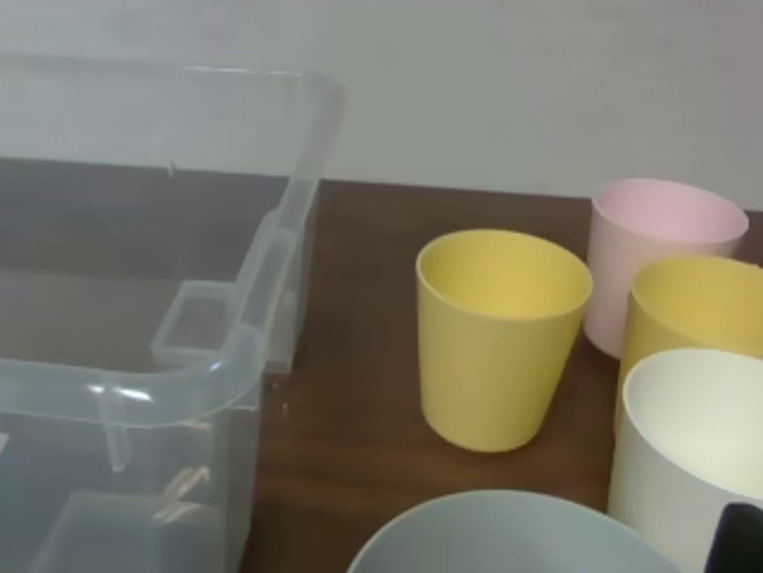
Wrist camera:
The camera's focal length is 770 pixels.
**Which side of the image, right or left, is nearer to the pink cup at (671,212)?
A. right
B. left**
A.

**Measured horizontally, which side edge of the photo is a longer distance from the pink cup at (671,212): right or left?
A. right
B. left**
B.

